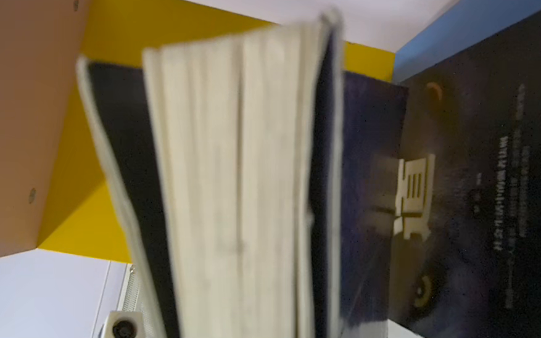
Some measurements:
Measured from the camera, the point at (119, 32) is 32.1 cm away.
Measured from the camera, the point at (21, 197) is 26.0 cm away.
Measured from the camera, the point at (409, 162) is 26.6 cm away.
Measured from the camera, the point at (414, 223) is 25.2 cm away.
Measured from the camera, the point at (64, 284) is 75.0 cm away.
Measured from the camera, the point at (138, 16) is 32.5 cm away.
